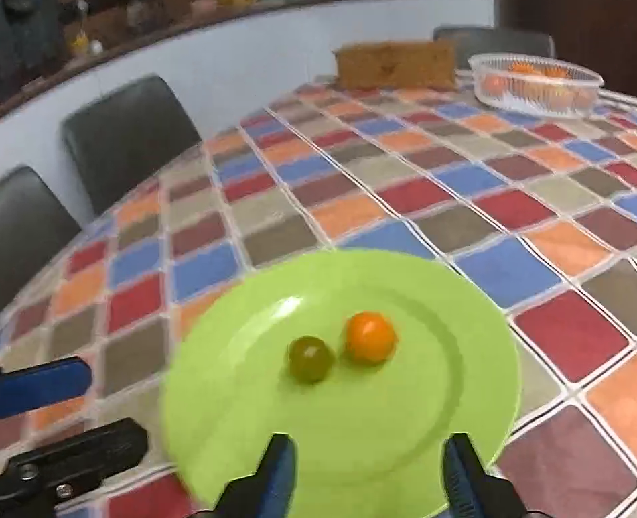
Give me the depth of the brown box at <396, 64>. Measure in centimeters.
=> Around 80 cm.
At what distance from the camera does the green plate at <430, 407> appear (centimeters)?
=> It's 21 cm away.
Which is at a greater distance from the camera, the spot at <262, 293> or the white basket at <536, 82>?
=> The white basket at <536, 82> is more distant.
Check whether the distance from the camera to the green tomato at <309, 359> is below 50 cm. Answer yes or no.
=> yes
Tell me which of the spot at <59, 395> and the orange tomato at <370, 336> is more distant from the lens.
=> Probably the orange tomato at <370, 336>.
Which lies at a shorter distance from the camera: the spot at <304, 265> or the spot at <229, 420>?
=> The spot at <229, 420> is closest.
Estimate how far from the lens the spot at <462, 31> is. Measure in centimeters.
=> That's 104 cm.
Estimate the real-world distance between the green plate at <430, 407> and the brown box at <396, 64>. Measure in centimeters.
=> Around 78 cm, point to point.
